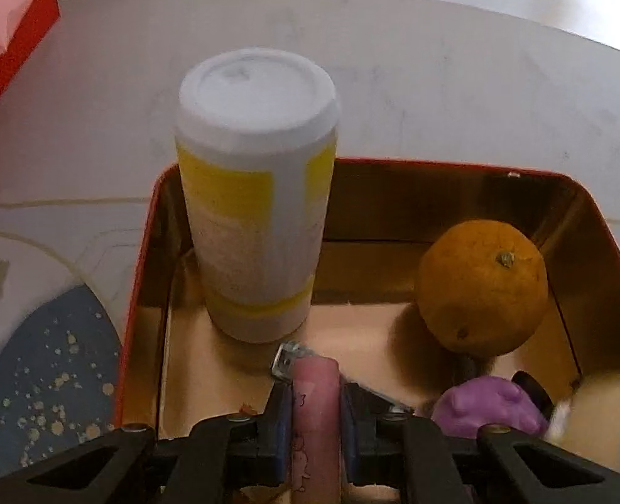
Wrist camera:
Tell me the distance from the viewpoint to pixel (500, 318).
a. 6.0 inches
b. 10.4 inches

a

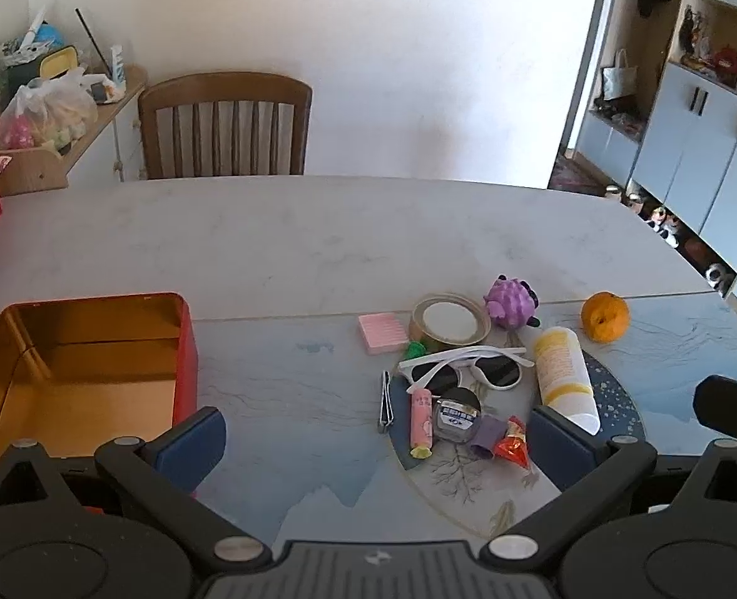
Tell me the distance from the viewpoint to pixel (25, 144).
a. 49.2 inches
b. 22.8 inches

b

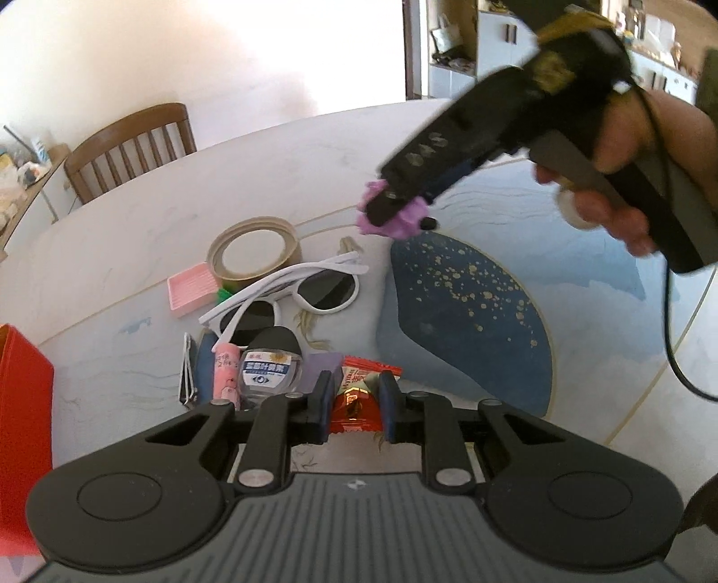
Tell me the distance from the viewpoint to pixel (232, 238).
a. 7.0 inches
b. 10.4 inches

b

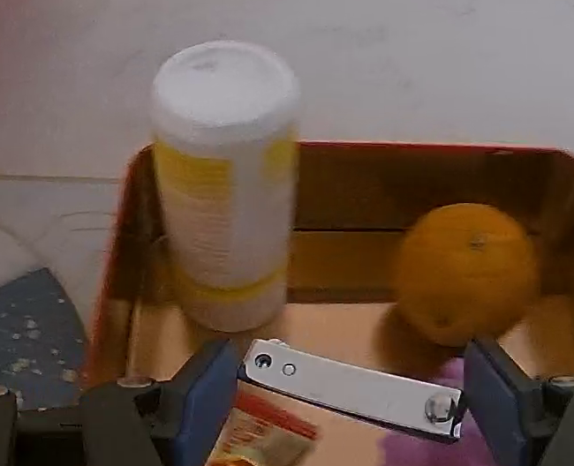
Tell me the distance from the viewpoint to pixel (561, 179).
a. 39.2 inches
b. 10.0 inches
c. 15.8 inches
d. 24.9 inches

b

